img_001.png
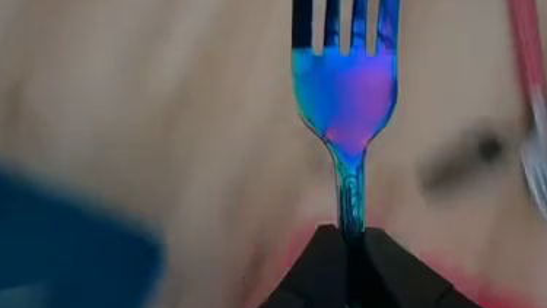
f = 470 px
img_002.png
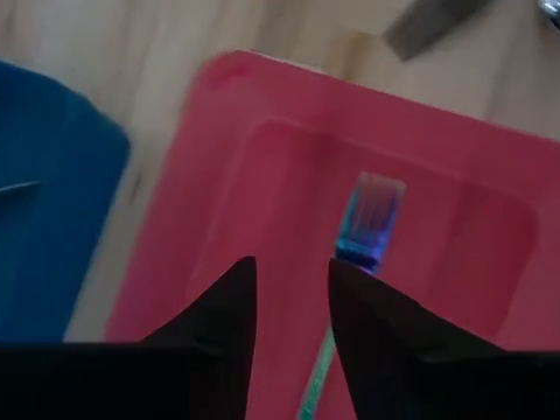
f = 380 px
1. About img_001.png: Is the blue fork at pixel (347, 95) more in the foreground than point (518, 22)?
yes
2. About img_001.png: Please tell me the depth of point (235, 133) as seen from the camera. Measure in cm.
31.1
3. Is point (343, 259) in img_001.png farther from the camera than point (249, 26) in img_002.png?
no
